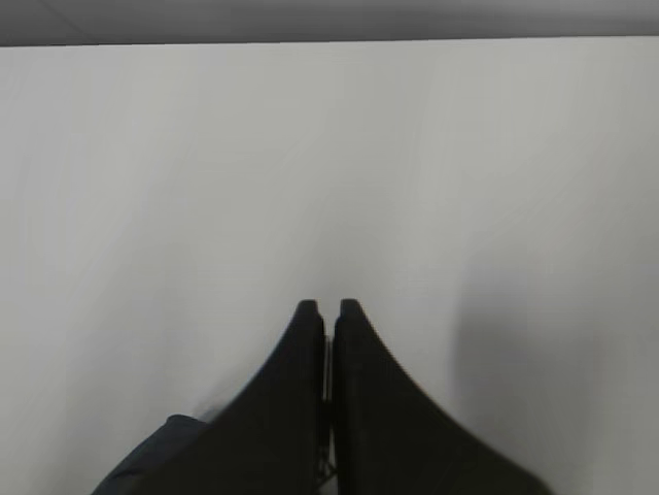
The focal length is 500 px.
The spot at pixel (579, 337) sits 19 cm from the camera.
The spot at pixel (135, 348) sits 26 cm from the camera.
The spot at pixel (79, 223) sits 29 cm from the camera.
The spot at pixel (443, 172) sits 23 cm from the camera.
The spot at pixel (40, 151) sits 32 cm from the camera.
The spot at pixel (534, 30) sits 26 cm from the camera.
